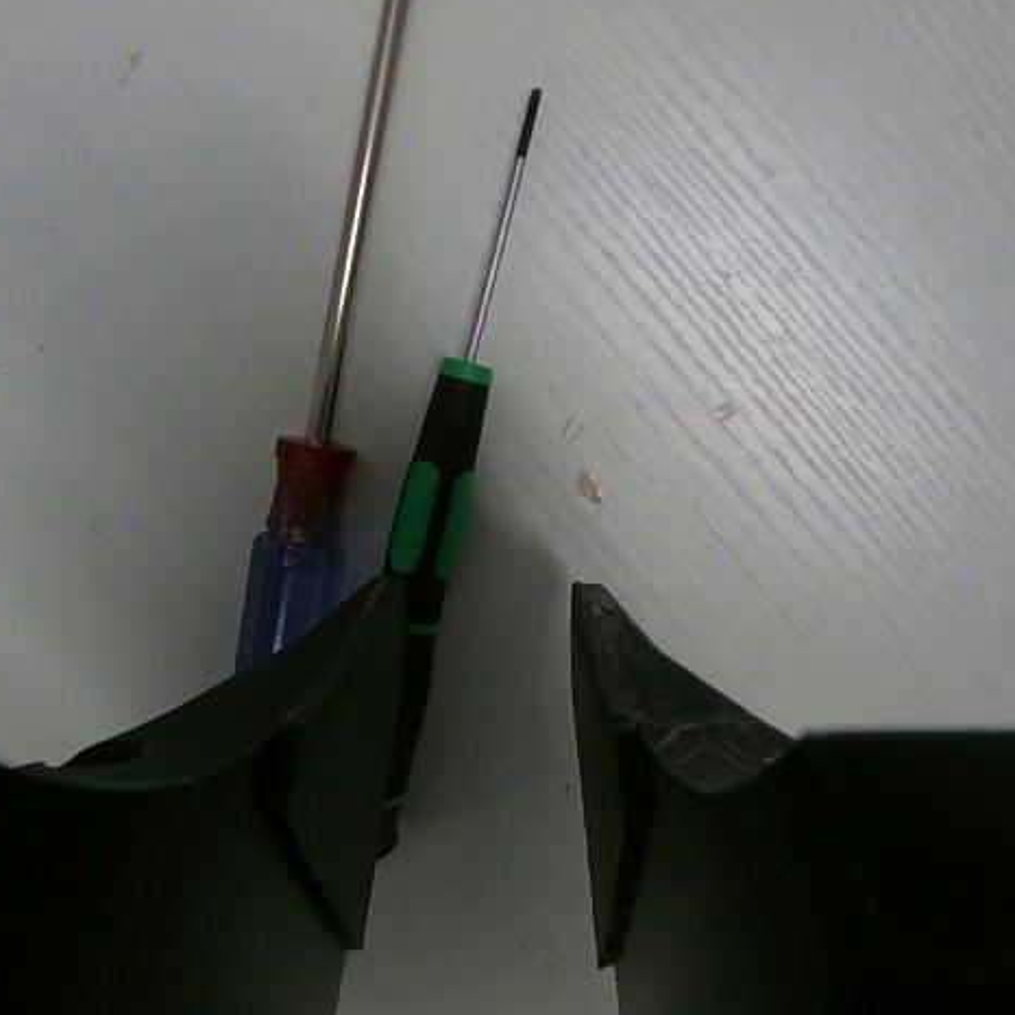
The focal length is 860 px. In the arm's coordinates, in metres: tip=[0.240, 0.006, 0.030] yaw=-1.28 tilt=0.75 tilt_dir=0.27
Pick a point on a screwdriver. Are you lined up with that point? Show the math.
Screwdriver: at (423, 549)
Spot straight below the gripper: (486, 577)
Gap right in the picture: about -0.012 m
Gap up in the picture: about 0.007 m
Picture right, in the arm's axes = (cos(yaw), sin(yaw)) = (cos(-1.28), sin(-1.28)) = (0.287, -0.958)
Picture up, in the arm's axes = (-sin(yaw), cos(yaw)) = (0.958, 0.287)
Move = gap right * picture right + gap up * picture up = -0.012 * (0.287, -0.958) + 0.007 * (0.958, 0.287) = (0.003, 0.014) m
Target = tip + move = (0.240, 0.006) + (0.003, 0.014) = (0.243, 0.020) m
Length of the move = sqrt(0.003^2 + 0.014^2) = 0.014 m
Lined up (within 0.02 m)? 0.014 < 0.02, so yes
